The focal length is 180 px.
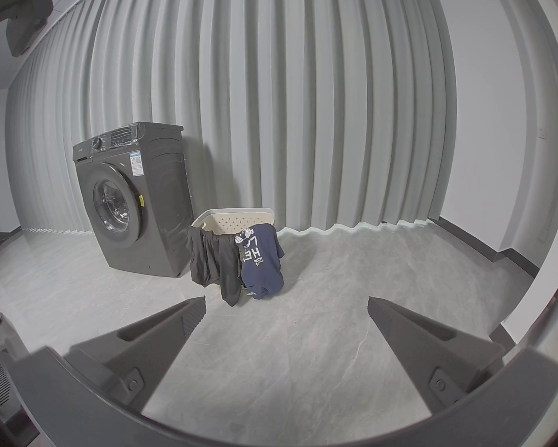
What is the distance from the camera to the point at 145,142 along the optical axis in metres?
0.62

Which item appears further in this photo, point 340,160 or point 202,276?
point 340,160

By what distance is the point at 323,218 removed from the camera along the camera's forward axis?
4.361 feet

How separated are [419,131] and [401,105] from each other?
273 millimetres

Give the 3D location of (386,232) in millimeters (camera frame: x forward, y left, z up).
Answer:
(1331, -895, -87)

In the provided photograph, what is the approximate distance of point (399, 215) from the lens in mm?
1385

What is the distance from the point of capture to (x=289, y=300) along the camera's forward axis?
79.6cm

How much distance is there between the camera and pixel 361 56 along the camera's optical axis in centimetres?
82.1

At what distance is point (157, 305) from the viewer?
0.73 meters

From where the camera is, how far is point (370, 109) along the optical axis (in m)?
1.00

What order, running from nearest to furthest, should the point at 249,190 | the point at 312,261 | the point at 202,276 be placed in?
1. the point at 202,276
2. the point at 312,261
3. the point at 249,190

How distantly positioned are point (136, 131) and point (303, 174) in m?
1.00

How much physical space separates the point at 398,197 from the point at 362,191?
0.35m

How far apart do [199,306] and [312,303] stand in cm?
77.0

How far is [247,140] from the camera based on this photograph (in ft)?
3.50

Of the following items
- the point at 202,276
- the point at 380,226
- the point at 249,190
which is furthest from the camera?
the point at 380,226

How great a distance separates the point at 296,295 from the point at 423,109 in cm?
164.6

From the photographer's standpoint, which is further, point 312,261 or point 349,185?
point 349,185

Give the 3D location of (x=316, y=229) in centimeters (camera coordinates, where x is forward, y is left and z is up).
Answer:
(141.2, -30.1, -4.9)

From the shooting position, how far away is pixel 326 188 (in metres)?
1.23

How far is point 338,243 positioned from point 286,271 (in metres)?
0.48

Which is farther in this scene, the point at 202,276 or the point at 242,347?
the point at 202,276

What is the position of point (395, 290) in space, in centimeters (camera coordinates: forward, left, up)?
(77.7, -59.8, -35.7)
